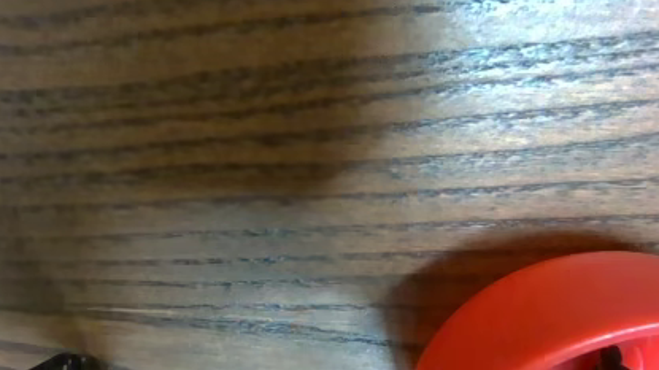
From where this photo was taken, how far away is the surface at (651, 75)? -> Its depth is about 7.4 centimetres.
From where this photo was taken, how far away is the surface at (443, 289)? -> Its depth is about 8.9 centimetres.
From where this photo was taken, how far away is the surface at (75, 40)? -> Its depth is about 7.7 centimetres.
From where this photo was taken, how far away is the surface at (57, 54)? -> Its depth is about 7.7 centimetres.
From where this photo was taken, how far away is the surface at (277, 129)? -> Its depth is about 8.0 centimetres.
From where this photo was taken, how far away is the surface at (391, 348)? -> Its depth is about 9.4 centimetres.
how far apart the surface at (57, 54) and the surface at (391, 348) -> I'd say 7.3 centimetres.
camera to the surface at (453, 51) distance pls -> 7.5 centimetres.
